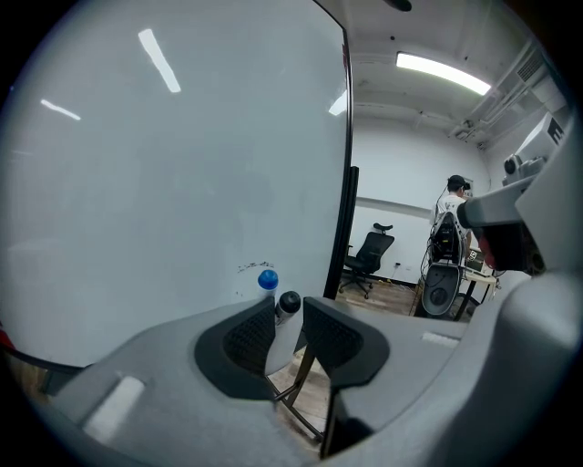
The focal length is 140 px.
What's the distance from my viewpoint to the blue-capped marker?
around 114 millimetres

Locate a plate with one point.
This image doesn't seem to have a plate in it.

Could you estimate how far the black-capped marker is from the camera?
around 102 millimetres

